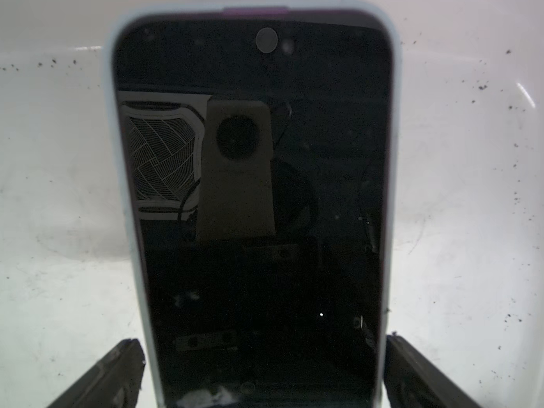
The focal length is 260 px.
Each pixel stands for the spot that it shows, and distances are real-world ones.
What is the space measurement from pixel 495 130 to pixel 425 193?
4.7cm

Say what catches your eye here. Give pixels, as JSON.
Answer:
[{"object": "top phone", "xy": [250, 207]}]

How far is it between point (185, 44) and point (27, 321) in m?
0.140

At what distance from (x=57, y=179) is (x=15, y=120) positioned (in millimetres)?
27

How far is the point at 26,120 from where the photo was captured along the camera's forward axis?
0.336 feet

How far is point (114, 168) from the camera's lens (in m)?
0.112

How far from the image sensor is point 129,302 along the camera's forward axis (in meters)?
0.124

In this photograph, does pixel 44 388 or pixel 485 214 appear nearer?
pixel 44 388

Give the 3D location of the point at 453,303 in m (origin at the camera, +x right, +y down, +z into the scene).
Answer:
(0.101, 0.052, 0.158)

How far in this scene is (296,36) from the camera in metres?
0.067

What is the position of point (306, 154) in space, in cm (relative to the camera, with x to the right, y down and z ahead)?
(1.0, -1.3, 7.5)

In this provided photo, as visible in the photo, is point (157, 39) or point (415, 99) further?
point (415, 99)

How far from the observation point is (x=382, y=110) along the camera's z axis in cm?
7.5

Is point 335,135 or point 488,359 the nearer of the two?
point 335,135

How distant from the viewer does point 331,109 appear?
2.87 inches

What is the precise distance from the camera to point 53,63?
0.100 metres

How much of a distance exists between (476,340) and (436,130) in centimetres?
11.9

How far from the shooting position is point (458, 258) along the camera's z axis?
0.504ft
